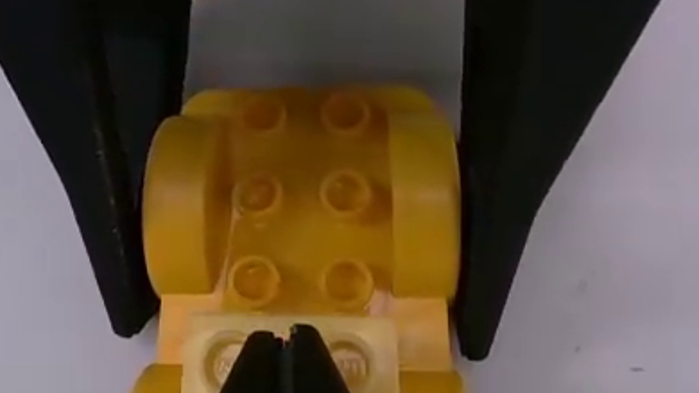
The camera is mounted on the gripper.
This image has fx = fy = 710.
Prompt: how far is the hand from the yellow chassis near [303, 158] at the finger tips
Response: 3.8 cm

